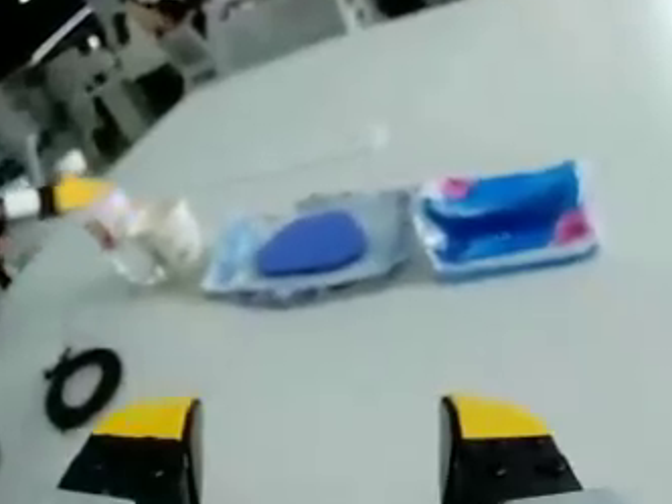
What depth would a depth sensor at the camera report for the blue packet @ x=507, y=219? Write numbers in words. Three hundred six millimetres.
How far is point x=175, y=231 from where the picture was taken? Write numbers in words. Four hundred four millimetres.
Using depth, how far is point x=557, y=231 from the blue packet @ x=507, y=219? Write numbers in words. Forty-one millimetres.
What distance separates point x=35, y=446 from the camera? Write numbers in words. Three hundred twenty-nine millimetres.
